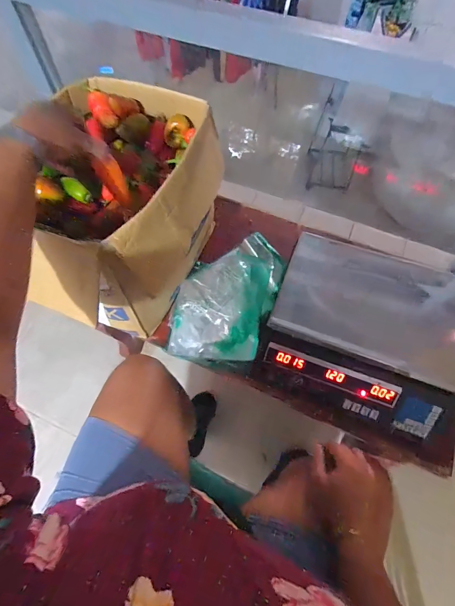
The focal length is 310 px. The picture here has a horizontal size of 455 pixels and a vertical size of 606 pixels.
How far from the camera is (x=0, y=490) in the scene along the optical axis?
157 mm

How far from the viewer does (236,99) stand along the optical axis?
5.313ft

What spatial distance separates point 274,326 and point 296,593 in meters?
0.389

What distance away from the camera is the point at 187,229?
52.9cm

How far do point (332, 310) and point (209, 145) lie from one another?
0.374 meters

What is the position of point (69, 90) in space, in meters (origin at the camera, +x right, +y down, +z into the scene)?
(-0.297, -0.400, 0.591)

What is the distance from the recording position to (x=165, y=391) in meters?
0.597

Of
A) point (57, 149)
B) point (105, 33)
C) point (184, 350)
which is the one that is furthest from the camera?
point (105, 33)

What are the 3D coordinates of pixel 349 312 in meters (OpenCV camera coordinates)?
(0.230, 0.017, 0.595)

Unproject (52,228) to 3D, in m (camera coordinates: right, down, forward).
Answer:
(-0.315, -0.134, 0.564)

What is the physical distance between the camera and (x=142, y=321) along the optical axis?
1.984ft

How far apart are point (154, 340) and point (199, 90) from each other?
1310mm

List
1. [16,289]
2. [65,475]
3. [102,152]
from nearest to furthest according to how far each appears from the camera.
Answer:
[16,289]
[102,152]
[65,475]

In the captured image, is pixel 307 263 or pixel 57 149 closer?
pixel 57 149

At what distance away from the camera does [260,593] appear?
214 millimetres

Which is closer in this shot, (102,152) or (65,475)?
(102,152)

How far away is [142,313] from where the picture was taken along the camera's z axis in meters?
0.588

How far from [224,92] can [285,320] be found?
1416 mm

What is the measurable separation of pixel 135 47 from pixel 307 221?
2.895 ft

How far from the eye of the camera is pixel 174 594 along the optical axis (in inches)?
6.89

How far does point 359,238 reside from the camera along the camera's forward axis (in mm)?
1216

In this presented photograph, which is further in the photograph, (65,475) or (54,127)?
(65,475)

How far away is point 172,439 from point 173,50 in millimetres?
1420
